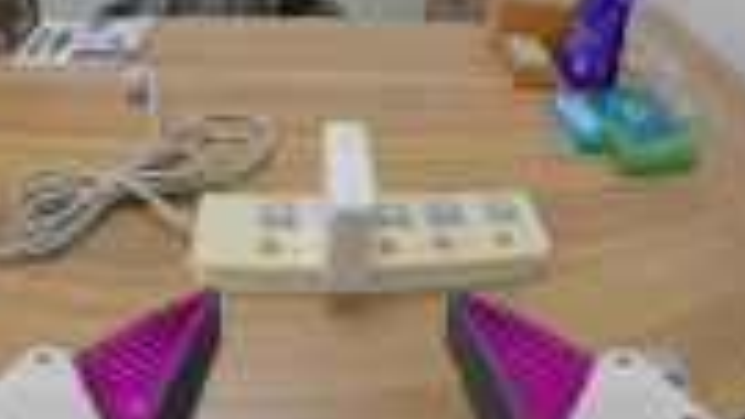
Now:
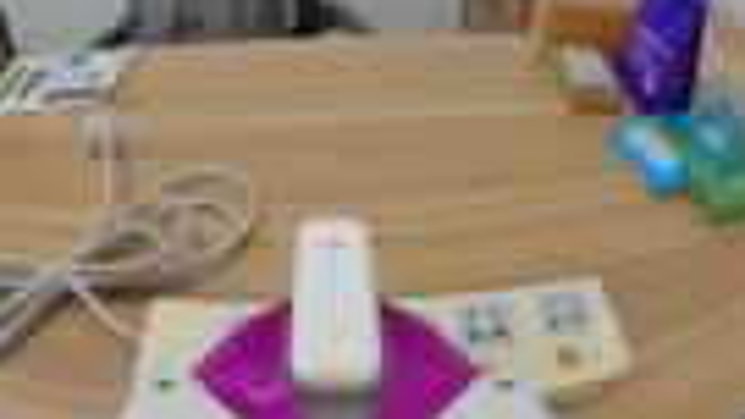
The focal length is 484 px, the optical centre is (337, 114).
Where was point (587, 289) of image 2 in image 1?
[519, 200]
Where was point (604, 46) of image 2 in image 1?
[546, 37]
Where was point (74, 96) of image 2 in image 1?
[102, 54]
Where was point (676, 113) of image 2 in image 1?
[601, 91]
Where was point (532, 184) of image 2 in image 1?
[479, 134]
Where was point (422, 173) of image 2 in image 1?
[394, 121]
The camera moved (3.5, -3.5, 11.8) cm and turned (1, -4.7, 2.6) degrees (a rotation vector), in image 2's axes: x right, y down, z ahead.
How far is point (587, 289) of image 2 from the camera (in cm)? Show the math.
Same point in image 1: (519, 200)
Lens distortion: too large to triangulate
Depth by eye: about 24.5 cm
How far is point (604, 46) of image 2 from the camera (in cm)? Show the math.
Same point in image 1: (546, 37)
Lens distortion: too large to triangulate
Depth by eye: about 53.3 cm
